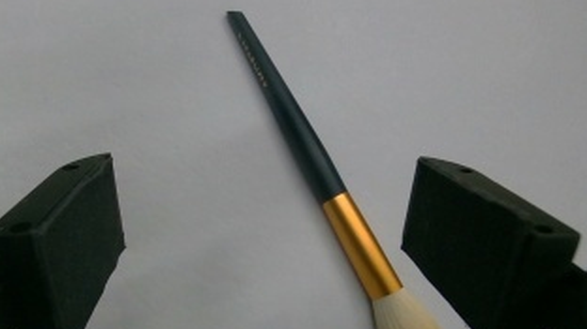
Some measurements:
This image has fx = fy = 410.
I'm about to grab the gold ferrule @ (364, 252). How wide is it? Reply in plain English. Around 1.4 centimetres, I'd say.
What's the end-to-end length of the gold ferrule @ (364, 252)? Reply in plain English. Roughly 4.5 centimetres.
